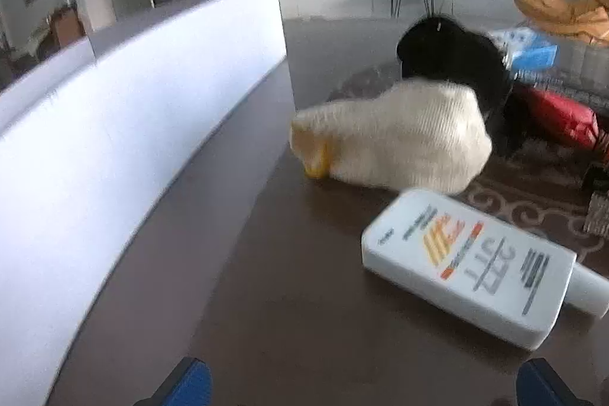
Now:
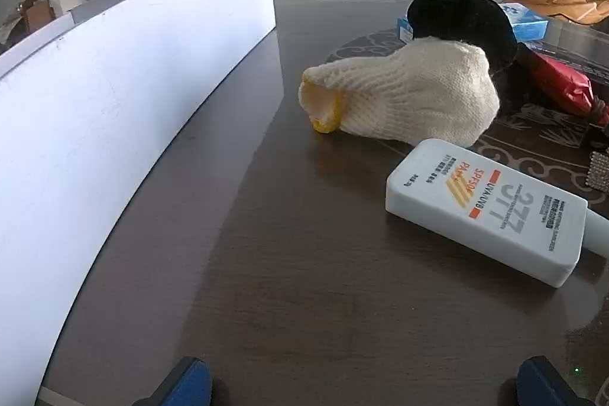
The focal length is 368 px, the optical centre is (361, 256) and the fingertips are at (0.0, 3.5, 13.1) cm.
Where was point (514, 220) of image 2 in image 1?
[490, 279]
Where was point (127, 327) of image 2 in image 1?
[122, 364]
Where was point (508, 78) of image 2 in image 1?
[504, 116]
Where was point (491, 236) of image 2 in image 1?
[461, 299]
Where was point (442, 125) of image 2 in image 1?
[427, 173]
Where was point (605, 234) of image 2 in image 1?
[593, 289]
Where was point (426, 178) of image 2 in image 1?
[403, 234]
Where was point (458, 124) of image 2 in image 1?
[443, 171]
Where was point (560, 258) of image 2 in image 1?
[533, 322]
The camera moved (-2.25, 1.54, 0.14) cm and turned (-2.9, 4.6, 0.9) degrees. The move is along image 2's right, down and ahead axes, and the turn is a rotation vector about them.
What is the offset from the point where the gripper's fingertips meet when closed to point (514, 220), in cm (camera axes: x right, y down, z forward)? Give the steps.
Match in image 1: (490, 279)
Lens distortion: too large to triangulate
Depth ≈ 13.5 cm
Right of the camera ≈ 6.0 cm
Down from the camera ≈ -1.4 cm
Offset = (right, down, depth) - fingertips = (6.0, -1.4, 13.5) - (0.0, 3.5, 13.1) = (6.0, -4.9, 0.4) cm
Between the fingers? no
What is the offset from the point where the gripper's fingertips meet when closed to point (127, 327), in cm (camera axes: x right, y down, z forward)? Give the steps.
Match in image 1: (122, 364)
Lens distortion: too large to triangulate
Depth ≈ 12.6 cm
Right of the camera ≈ -9.5 cm
Down from the camera ≈ 2.9 cm
Offset = (right, down, depth) - fingertips = (-9.5, 2.9, 12.6) - (0.0, 3.5, 13.1) = (-9.5, -0.6, -0.5) cm
Between the fingers? no
